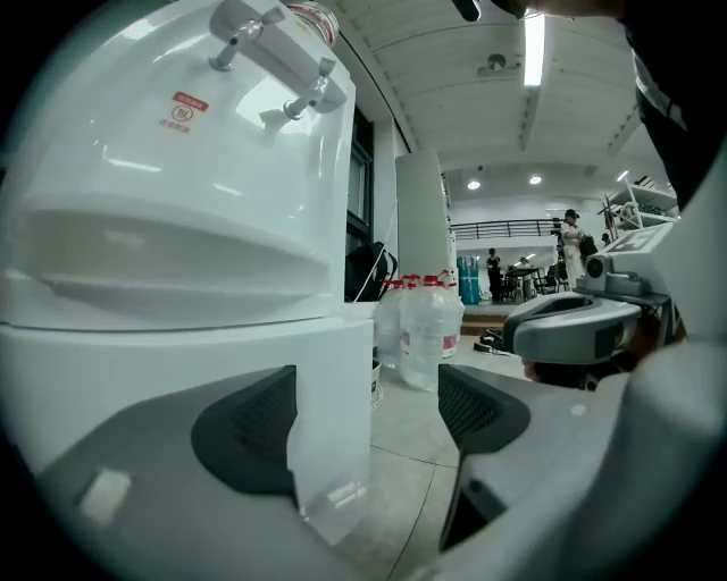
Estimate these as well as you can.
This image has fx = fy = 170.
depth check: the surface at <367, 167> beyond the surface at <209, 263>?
yes
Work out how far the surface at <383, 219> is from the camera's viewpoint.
The surface at <383, 219> sits about 150.1 centimeters away.
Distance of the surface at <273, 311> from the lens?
Approximately 11.9 centimeters.
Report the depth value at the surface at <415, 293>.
The depth is 79.8 centimeters.
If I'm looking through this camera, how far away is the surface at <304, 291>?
About 14.0 centimeters.
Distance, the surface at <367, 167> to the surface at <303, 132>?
Looks like 174.4 centimeters.
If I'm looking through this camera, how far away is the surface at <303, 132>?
16.8 centimeters, roughly.
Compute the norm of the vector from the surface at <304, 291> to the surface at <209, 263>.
About 7.9 centimeters apart.
